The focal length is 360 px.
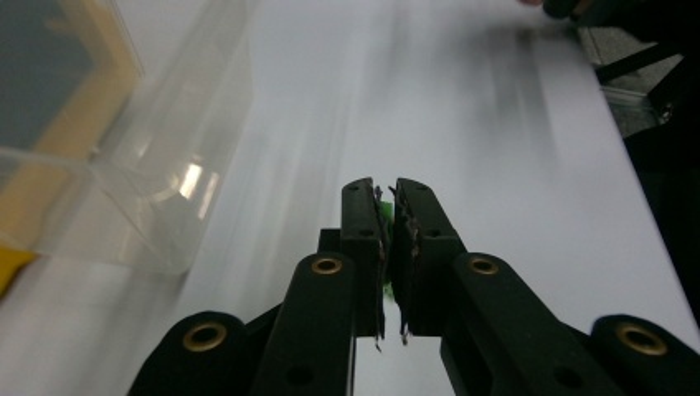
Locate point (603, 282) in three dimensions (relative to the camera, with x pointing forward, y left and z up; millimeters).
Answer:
(196, -140, -47)

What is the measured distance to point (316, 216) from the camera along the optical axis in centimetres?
20.0

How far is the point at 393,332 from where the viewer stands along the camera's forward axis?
17.1 cm

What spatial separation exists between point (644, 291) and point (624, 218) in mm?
47

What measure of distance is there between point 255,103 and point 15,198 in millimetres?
155

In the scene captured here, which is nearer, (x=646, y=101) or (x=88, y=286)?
(x=88, y=286)

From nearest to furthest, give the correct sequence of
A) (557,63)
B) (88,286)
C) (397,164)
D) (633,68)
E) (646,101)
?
(88,286) → (397,164) → (557,63) → (633,68) → (646,101)

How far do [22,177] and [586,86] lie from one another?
347 mm

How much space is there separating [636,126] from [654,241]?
127.0cm

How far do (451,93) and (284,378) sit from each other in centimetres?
25.5

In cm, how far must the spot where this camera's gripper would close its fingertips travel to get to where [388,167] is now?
11.4

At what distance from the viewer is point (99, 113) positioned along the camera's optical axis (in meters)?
0.19

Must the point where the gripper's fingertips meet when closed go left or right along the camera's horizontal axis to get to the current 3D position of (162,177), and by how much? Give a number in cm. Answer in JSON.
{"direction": "left", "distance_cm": 6.0}

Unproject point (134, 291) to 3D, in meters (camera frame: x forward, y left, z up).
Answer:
(0.168, 0.102, -0.044)

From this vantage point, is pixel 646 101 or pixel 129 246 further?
pixel 646 101

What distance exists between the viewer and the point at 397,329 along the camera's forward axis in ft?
0.56

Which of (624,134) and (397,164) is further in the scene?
(624,134)

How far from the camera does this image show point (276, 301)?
0.568 ft

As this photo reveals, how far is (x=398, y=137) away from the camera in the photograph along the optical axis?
0.24 meters

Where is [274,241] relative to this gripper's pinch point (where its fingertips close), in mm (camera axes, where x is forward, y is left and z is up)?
(76, 49, -15)

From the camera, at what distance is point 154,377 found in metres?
0.05

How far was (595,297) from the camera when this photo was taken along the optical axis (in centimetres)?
19.1

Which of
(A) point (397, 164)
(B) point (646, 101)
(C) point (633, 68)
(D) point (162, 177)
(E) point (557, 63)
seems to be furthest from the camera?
(B) point (646, 101)

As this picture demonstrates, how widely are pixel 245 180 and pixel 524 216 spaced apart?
0.17m

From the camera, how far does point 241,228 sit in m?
0.19

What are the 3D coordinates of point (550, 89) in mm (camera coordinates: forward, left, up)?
(279, -157, 85)

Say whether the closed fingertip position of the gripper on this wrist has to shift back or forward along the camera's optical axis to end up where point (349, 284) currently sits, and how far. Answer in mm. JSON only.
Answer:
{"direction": "back", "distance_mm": 46}
